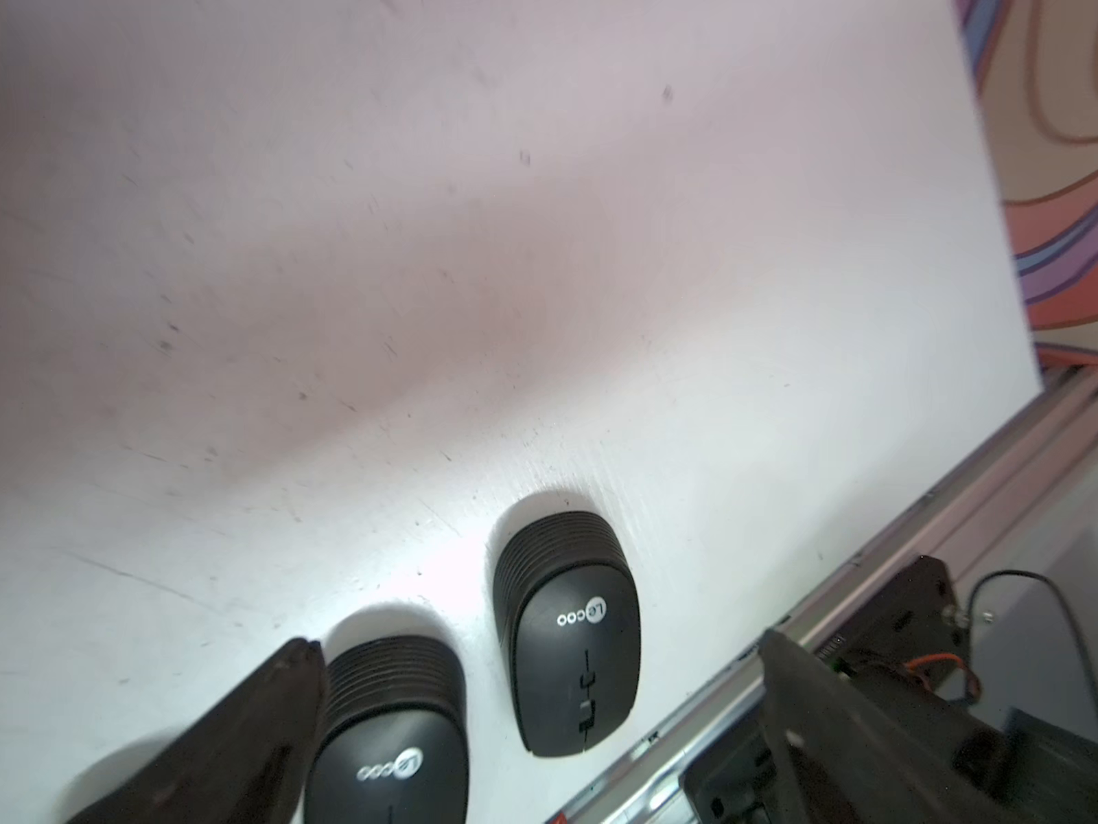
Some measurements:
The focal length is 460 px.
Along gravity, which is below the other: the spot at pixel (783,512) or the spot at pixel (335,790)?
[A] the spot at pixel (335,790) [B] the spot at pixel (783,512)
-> B
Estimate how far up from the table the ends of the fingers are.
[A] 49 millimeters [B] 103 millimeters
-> B
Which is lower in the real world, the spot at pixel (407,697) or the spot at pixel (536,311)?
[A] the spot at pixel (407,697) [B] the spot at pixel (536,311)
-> B
